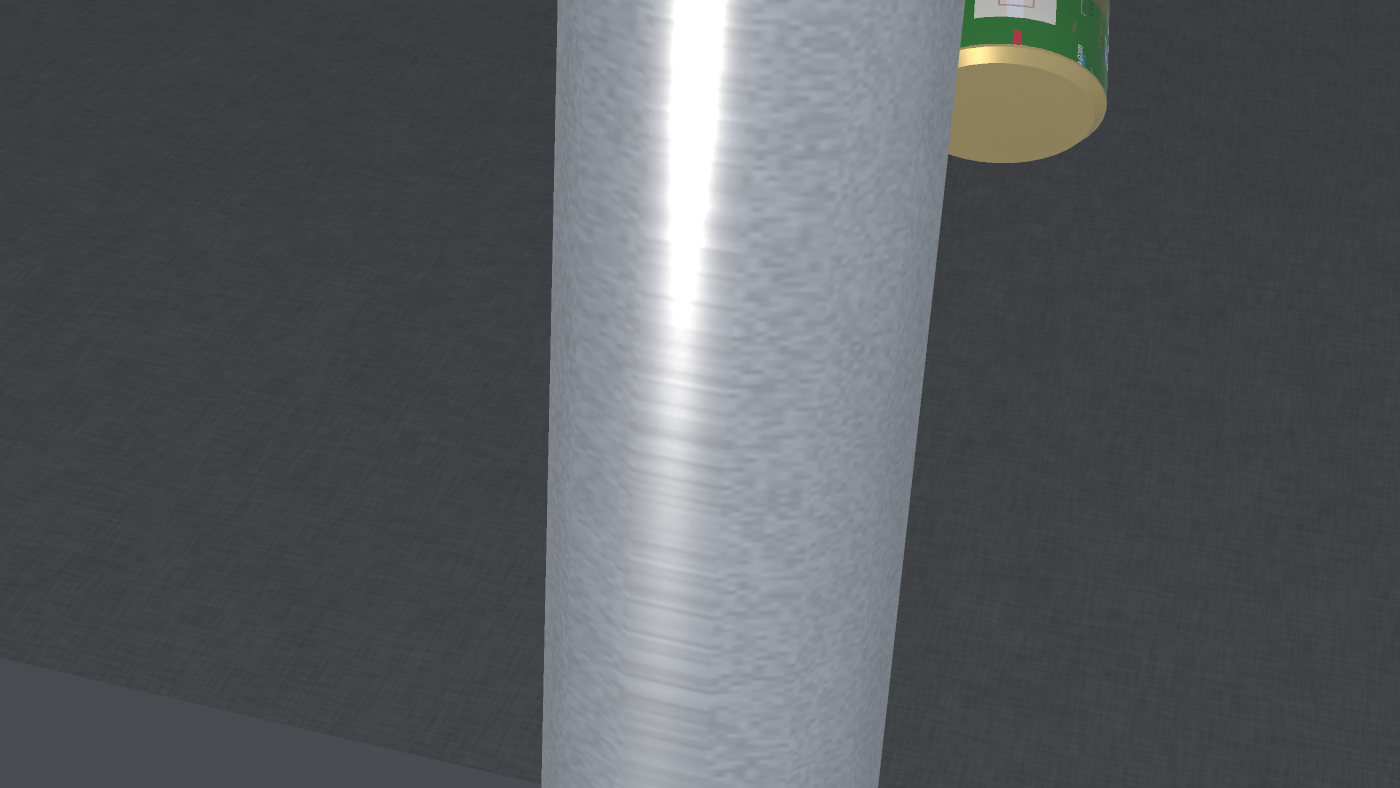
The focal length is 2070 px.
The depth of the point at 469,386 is 6.9 feet.
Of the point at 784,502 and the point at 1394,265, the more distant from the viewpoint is the point at 1394,265.
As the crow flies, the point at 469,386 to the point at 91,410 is 1.2 feet.
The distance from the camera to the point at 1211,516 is 6.4 feet.
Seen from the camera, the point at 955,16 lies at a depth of 0.8 feet.
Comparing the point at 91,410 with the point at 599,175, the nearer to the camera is the point at 599,175.
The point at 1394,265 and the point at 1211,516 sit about 1.7 feet from each other.
